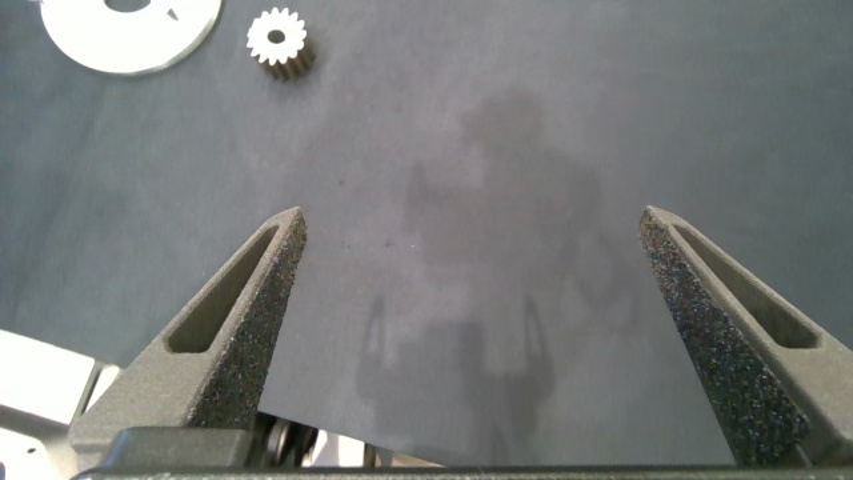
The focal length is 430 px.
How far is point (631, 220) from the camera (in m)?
0.307
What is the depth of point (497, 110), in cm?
32.2
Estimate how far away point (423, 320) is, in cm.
30.0
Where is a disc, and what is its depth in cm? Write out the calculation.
Pixel: (133, 48)
Opposite edges: (51, 38), (204, 38)
Span in the image = 204 - 51 = 153 px
Physical span ≈ 11.3 cm
Depth = focal length · physical span / span in the image = 430 · 11.3 / 153 = 31.8 cm
